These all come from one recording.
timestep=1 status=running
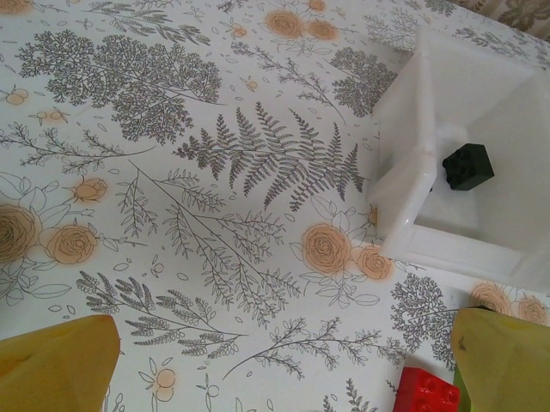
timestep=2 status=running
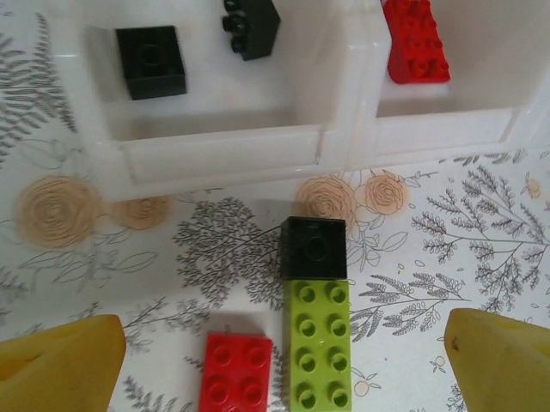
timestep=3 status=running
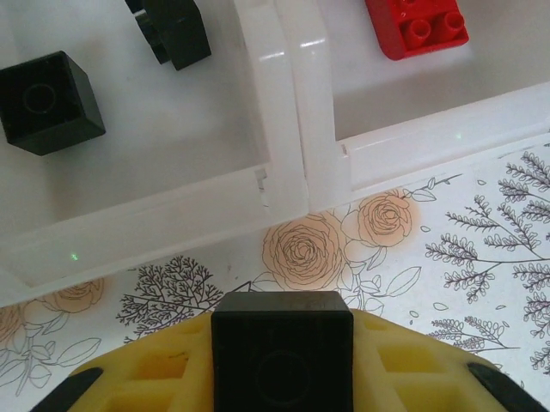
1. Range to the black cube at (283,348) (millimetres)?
The black cube at (283,348) is at a depth of 73 mm.
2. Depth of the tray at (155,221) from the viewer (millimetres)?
The tray at (155,221) is at a depth of 116 mm.
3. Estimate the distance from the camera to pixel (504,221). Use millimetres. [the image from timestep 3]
Pixel (504,221) has a depth from the camera of 163 mm.
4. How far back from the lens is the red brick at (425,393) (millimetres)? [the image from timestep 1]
From where the picture was taken, the red brick at (425,393) is about 214 mm away.
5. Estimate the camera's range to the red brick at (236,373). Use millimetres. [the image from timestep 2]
The red brick at (236,373) has a depth from the camera of 155 mm.
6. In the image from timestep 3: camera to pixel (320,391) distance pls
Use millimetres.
The picture puts pixel (320,391) at a depth of 72 mm.
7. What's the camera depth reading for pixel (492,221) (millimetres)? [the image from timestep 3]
The camera sees pixel (492,221) at a depth of 162 mm.
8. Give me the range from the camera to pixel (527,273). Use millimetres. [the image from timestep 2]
Pixel (527,273) appears at a camera distance of 224 mm.
